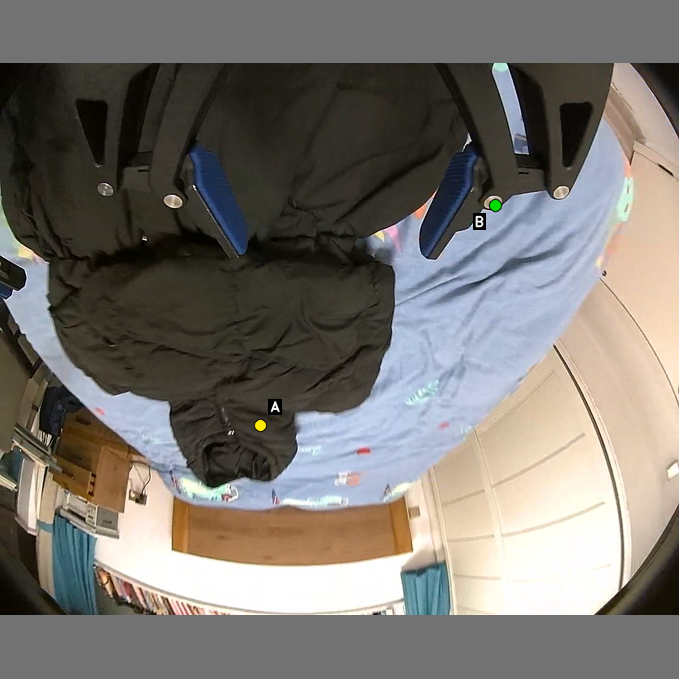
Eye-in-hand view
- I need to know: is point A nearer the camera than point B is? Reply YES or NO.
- NO
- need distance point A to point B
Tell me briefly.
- Approximately 48.1 cm.
